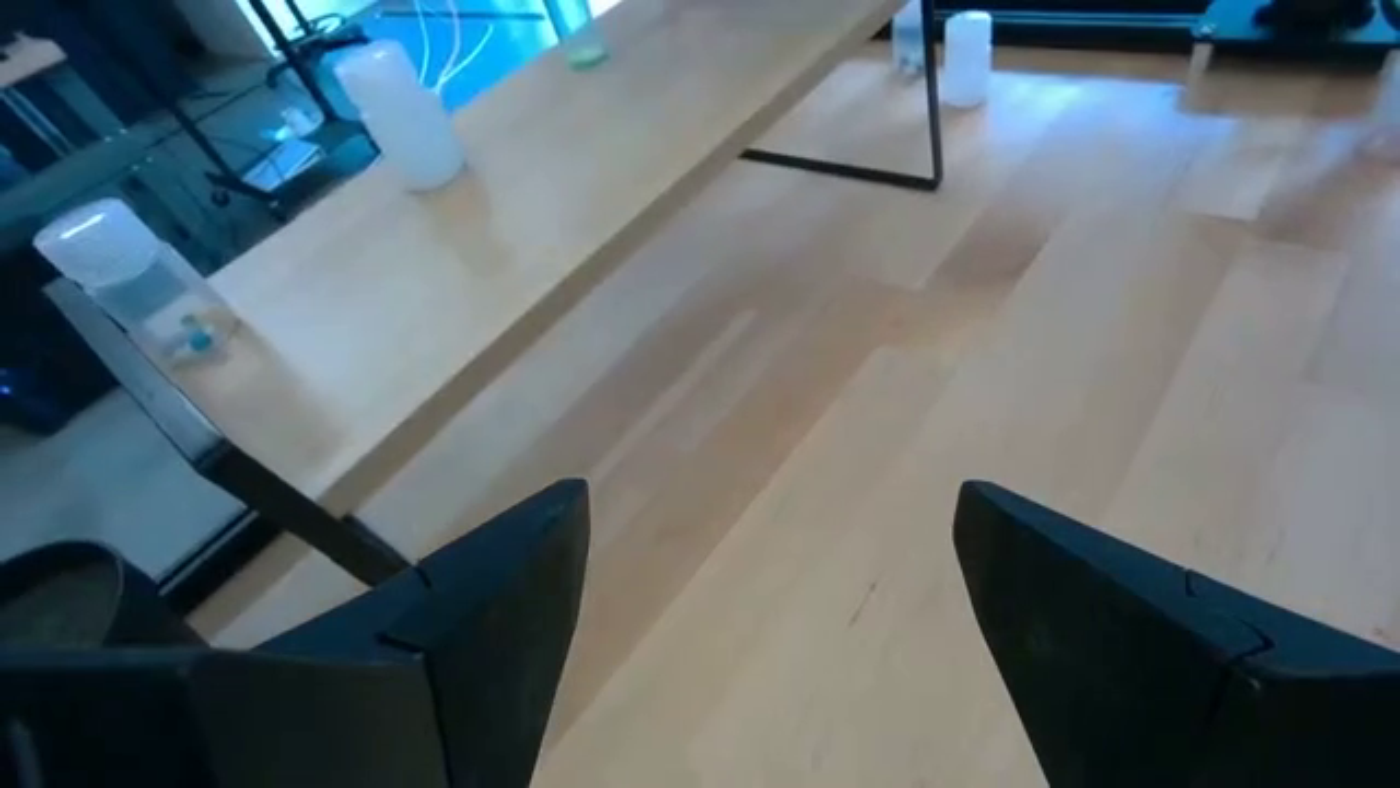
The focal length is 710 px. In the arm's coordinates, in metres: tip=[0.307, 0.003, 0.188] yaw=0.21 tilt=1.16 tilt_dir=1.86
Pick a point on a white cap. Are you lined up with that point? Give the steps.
White cap: at (99, 244)
Where the gripper would land if lowered vertically: below the image
Error right in the image ~ -0.243 m
Error up in the image ~ 0.166 m
Image right, in the arm's axes = (cos(yaw), sin(yaw)) = (cos(0.21), sin(0.21)) = (0.978, 0.208)
Image up, in the arm's axes = (-sin(yaw), cos(yaw)) = (-0.208, 0.978)
Move = error right * image right + error up * image up = -0.243 * (0.978, 0.208) + 0.166 * (-0.208, 0.978) = (-0.272, 0.112) m
Target = tip + move = (0.307, 0.003) + (-0.272, 0.112) = (0.035, 0.115) m
Distance to move = sqrt((-0.272)**2 + 0.112**2) = 0.294 m
Lined up (within 0.02 m)? 0.294 >= 0.02, so no
